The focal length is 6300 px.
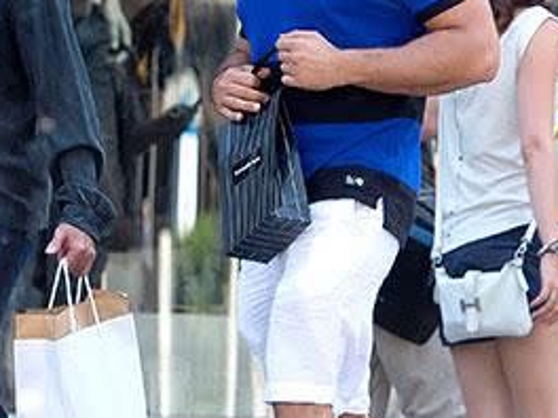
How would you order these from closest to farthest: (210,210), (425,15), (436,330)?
(425,15), (436,330), (210,210)

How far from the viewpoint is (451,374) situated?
15214 mm

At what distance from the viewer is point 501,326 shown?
14.0 m

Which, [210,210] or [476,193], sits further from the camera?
[210,210]

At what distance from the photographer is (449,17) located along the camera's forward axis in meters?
12.5

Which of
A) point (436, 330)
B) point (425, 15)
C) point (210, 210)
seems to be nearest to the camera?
point (425, 15)

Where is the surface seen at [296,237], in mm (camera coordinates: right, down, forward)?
(36, 57, 12558)

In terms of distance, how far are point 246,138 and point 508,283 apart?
1.43 meters

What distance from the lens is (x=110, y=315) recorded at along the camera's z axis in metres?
13.1

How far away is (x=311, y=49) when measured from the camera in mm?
12361

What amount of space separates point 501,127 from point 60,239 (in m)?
1.74

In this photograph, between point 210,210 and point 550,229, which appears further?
point 210,210

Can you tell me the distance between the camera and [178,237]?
17.8 meters

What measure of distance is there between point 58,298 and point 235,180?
327 centimetres

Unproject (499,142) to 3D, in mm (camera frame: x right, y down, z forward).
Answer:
(502, -151, 14346)

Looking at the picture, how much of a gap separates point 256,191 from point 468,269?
1686mm

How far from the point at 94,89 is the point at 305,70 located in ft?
16.7

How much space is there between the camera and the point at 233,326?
1780cm

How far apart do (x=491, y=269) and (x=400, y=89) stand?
1.68 m

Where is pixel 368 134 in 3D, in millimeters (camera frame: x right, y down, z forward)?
(181, -151, 12676)

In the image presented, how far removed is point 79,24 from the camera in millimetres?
17444

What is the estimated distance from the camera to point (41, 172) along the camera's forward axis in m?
13.4
